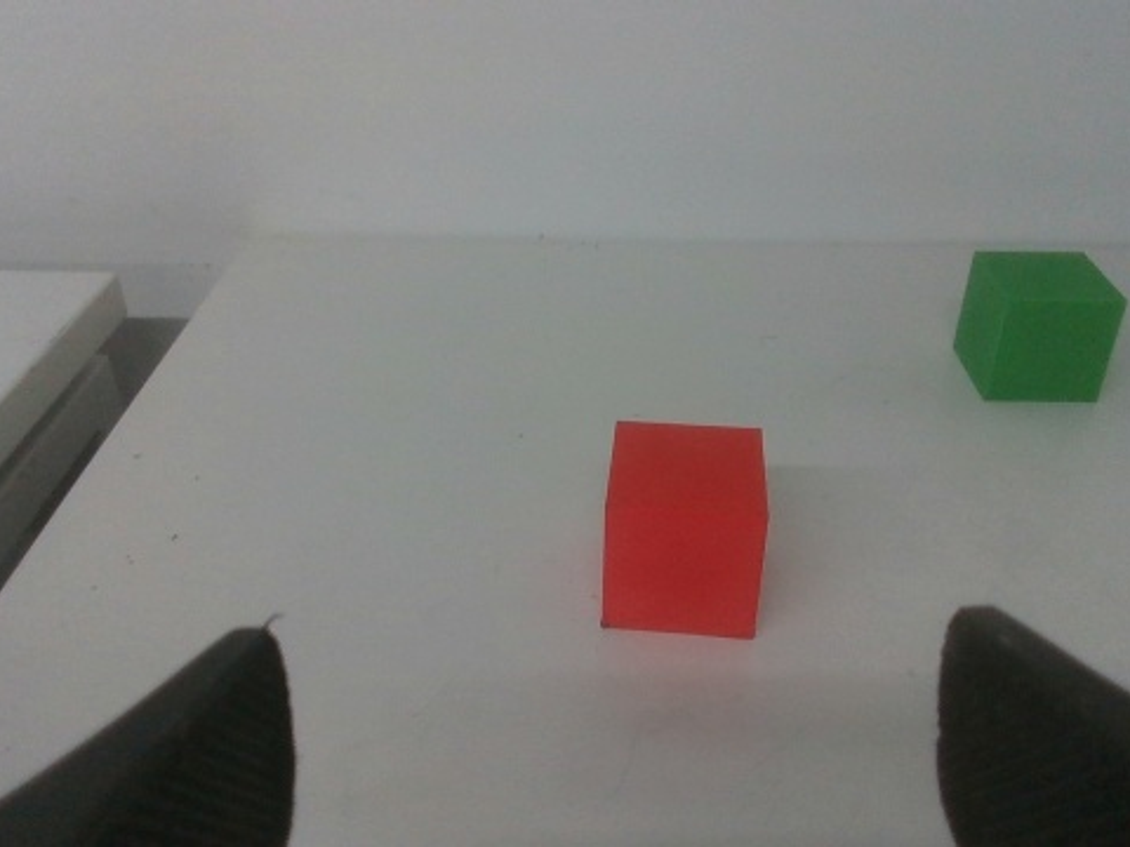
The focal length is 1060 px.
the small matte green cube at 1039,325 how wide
roughly 2.8 in
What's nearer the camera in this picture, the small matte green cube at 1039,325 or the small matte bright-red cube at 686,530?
the small matte bright-red cube
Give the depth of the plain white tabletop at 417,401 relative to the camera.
roughly 18.8 in
